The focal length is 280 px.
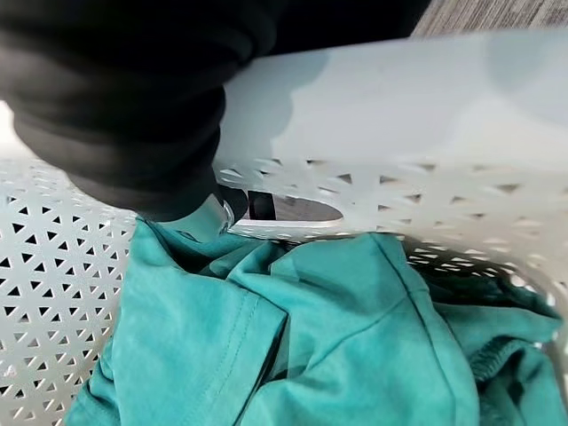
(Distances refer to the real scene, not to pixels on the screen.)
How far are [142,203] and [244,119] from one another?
0.108 feet

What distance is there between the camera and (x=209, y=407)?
0.128 m

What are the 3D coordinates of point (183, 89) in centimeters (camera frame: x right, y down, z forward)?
(-1.6, -2.5, 5.1)

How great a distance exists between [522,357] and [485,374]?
0.017 m

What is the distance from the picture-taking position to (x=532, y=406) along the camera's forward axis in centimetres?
11.1

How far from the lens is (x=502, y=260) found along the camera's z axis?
0.113m

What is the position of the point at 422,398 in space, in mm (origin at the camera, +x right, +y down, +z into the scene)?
(54, 62, 100)

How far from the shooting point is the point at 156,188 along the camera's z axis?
0.065 meters

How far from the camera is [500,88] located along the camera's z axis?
0.155 ft

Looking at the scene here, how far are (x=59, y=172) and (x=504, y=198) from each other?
6.27 inches

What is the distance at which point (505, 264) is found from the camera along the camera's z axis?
0.380 ft

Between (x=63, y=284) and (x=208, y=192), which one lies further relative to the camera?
(x=63, y=284)

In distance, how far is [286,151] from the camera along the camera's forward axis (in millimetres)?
70

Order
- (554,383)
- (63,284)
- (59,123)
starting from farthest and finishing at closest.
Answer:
(63,284) → (554,383) → (59,123)

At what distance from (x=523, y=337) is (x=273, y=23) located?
0.493 feet

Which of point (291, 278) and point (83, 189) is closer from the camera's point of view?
point (83, 189)

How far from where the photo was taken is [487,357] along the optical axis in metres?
0.118
